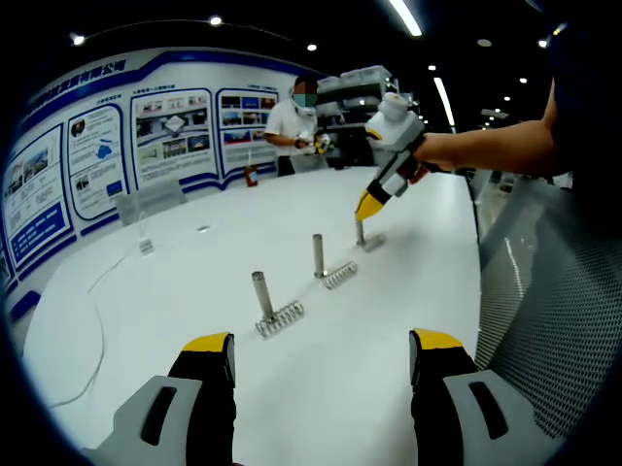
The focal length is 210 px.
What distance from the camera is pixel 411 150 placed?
0.805 ft

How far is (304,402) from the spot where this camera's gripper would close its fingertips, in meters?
0.065

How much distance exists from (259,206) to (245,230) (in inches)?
8.56

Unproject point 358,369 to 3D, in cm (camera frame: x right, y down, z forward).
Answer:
(3.3, 10.8, 14.3)

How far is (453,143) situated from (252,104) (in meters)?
2.599

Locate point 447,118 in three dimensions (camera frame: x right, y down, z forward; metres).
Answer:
(2.658, -2.453, 3.078)

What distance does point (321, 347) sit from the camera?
168mm

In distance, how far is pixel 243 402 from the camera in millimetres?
114

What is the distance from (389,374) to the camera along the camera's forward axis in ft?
0.440

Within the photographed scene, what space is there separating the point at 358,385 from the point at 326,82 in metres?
3.008

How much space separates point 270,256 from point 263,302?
148 millimetres

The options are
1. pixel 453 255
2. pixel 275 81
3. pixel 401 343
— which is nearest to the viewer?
pixel 401 343

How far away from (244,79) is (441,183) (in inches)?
96.34

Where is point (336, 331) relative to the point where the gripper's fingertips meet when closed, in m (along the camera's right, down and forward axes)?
(0.015, 0.031, 0.069)

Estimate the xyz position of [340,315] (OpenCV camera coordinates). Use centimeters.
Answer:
(2.4, 8.0, 20.4)

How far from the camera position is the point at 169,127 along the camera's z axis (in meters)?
1.429

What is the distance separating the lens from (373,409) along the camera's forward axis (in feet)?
0.352

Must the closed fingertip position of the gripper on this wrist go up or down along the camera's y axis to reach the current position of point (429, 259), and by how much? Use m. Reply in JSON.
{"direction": "up", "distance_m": 0.026}

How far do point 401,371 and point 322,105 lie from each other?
326.0cm

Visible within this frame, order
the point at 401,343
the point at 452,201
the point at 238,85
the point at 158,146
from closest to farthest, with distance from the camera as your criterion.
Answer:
the point at 401,343, the point at 452,201, the point at 158,146, the point at 238,85

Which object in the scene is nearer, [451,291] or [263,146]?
[451,291]

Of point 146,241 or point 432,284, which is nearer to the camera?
point 432,284

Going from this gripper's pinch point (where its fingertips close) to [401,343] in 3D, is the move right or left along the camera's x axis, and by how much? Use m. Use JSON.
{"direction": "right", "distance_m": 0.074}

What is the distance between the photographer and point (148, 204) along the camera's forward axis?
77.1 centimetres

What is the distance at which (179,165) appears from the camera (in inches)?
65.05

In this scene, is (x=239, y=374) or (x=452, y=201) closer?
(x=239, y=374)

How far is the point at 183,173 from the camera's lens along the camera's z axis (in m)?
1.713
